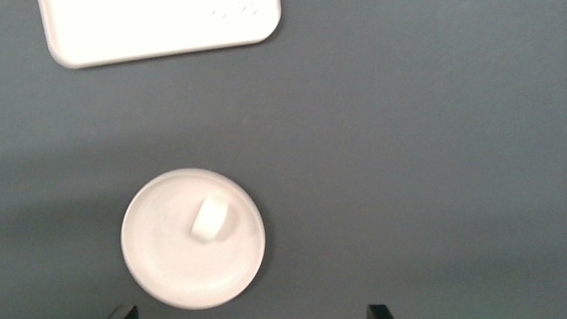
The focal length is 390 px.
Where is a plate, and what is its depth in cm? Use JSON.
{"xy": [163, 266], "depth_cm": 55.8}
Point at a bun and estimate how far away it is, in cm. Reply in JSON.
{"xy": [210, 217], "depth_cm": 50.6}
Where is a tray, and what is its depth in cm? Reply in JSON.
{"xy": [150, 0], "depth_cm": 50.4}
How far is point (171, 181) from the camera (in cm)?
53.5
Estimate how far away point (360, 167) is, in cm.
54.0
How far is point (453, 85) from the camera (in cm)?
52.0
